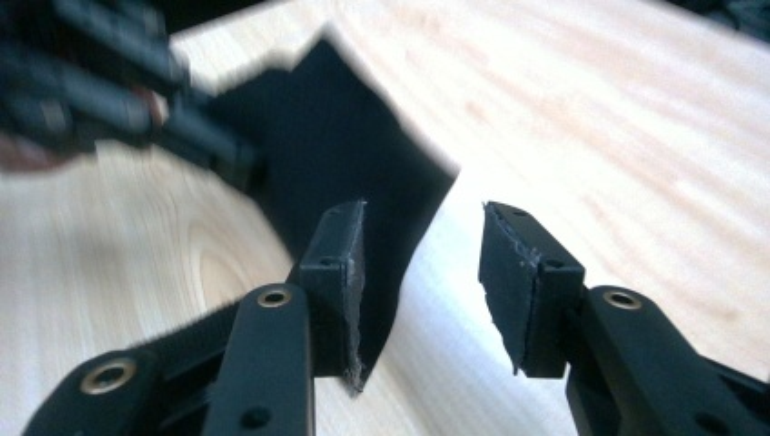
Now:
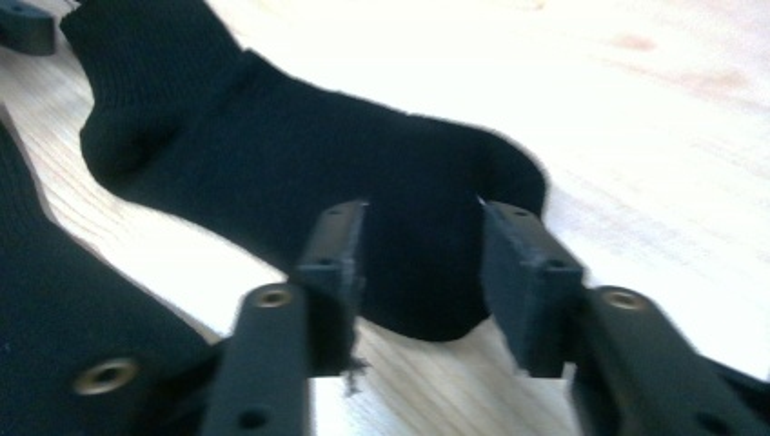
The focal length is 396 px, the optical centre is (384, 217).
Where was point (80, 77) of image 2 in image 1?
hidden
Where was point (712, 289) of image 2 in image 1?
out of view
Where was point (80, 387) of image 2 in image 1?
on the gripper
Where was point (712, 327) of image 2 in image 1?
out of view
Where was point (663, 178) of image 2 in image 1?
out of view
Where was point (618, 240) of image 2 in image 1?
out of view
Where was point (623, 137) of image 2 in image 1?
out of view
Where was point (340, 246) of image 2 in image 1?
on the gripper
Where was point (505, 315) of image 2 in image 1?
on the gripper
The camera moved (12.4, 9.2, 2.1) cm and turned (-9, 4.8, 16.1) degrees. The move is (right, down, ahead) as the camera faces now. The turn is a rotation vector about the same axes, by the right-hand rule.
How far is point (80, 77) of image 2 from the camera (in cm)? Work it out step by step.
Match in image 1: hidden, so can't triangulate
Estimated depth ~ 20.9 cm
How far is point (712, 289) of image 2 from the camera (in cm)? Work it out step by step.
Match in image 1: out of view, so can't triangulate
Estimated depth ~ 12.4 cm
